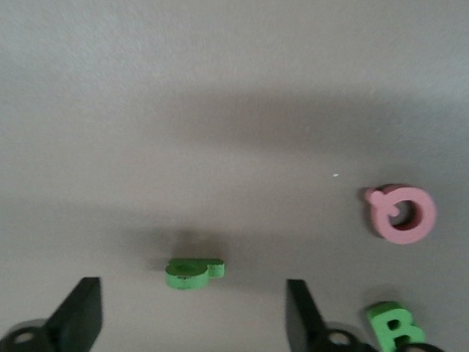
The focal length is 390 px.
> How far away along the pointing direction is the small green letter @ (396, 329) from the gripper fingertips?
2 inches
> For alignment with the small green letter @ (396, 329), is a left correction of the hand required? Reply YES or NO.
NO
